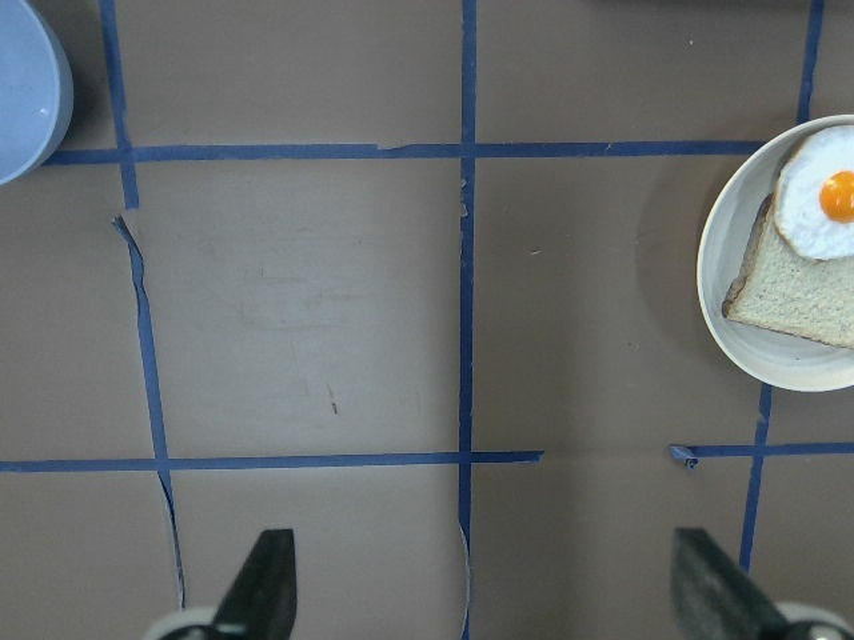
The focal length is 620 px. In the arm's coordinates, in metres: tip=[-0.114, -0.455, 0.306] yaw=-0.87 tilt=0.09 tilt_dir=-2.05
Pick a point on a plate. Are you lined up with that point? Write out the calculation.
Plate: pixel (749, 335)
Where the gripper would land: (434, 316)
Offset right in the image ≈ 0.237 m
Offset up in the image ≈ -0.020 m
Image right, in the arm's axes = (cos(yaw), sin(yaw)) = (cos(-0.87), sin(-0.87)) = (0.645, -0.764)
Image up, in the arm's axes = (-sin(yaw), cos(yaw)) = (0.764, 0.645)
Move = offset right · image right + offset up · image up = 0.237 · (0.645, -0.764) + (-0.020) · (0.764, 0.645) = (0.138, -0.194) m
Target = tip + move = (-0.114, -0.455) + (0.138, -0.194) = (0.024, -0.649) m
Distance to move = √(0.138² + (-0.194)²) = 0.238 m
Lined up (within 0.02 m)? 0.238 ≥ 0.02, so no
